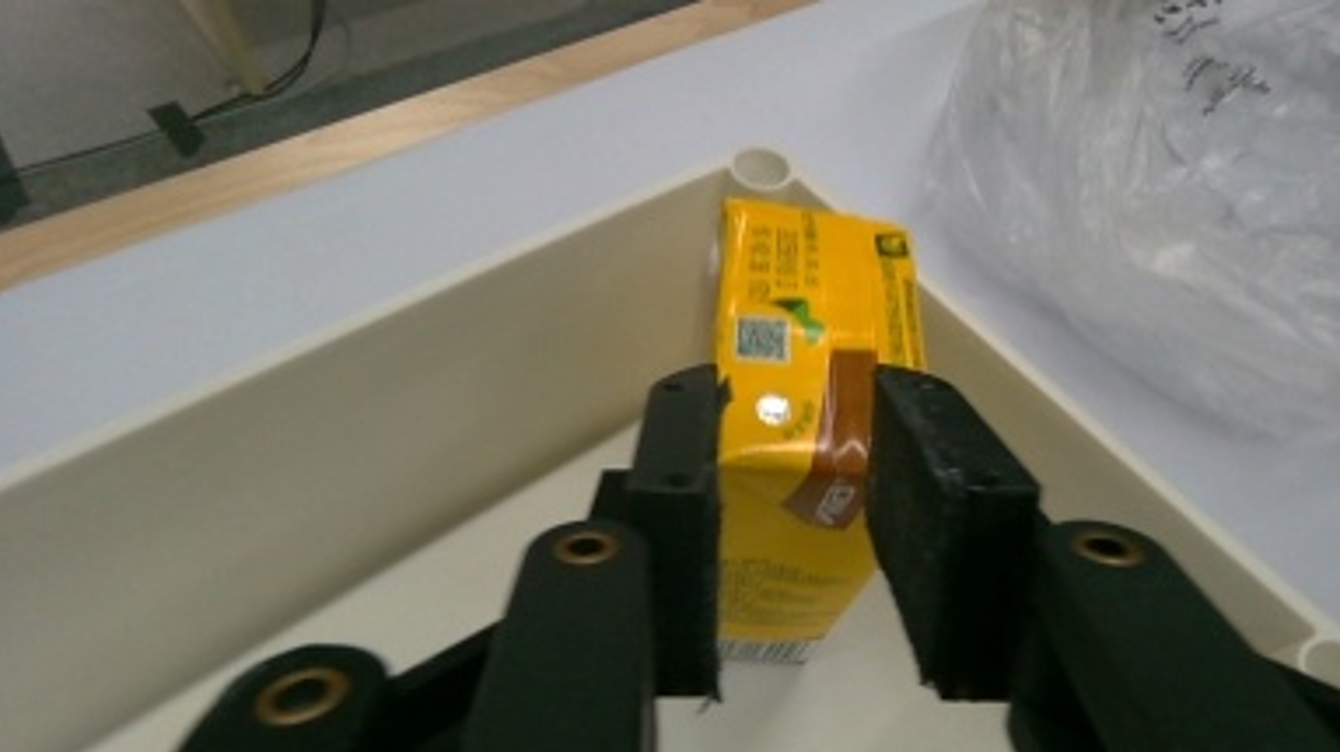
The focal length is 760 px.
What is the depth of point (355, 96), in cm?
135.3
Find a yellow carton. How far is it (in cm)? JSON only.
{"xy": [820, 320], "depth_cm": 13.9}
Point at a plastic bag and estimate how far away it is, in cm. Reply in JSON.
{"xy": [1275, 96], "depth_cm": 39.3}
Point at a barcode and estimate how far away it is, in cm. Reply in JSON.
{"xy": [760, 330], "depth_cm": 13.6}
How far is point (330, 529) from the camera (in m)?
0.197
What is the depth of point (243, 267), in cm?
27.5
